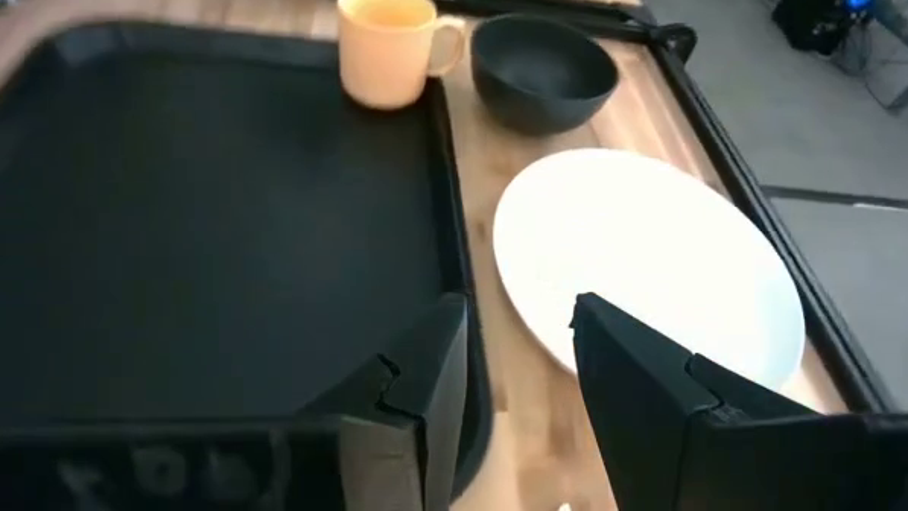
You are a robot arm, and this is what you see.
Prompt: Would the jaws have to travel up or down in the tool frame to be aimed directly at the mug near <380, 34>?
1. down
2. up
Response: 2. up

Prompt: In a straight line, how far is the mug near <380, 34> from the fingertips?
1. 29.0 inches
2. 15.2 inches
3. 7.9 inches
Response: 2. 15.2 inches

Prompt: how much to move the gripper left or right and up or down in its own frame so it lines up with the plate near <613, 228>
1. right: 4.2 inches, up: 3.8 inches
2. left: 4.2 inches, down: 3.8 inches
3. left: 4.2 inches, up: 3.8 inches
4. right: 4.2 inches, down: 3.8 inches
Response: 4. right: 4.2 inches, down: 3.8 inches

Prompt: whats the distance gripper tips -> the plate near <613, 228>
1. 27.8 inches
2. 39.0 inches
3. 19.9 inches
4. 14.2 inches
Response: 4. 14.2 inches

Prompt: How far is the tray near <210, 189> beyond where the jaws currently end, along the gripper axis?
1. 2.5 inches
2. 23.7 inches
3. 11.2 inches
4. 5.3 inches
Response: 3. 11.2 inches

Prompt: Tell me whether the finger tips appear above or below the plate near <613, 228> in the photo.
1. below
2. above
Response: 1. below

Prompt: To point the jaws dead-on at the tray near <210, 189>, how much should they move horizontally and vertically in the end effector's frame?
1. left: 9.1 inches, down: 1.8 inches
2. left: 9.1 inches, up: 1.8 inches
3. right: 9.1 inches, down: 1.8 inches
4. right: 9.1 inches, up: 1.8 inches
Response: 1. left: 9.1 inches, down: 1.8 inches

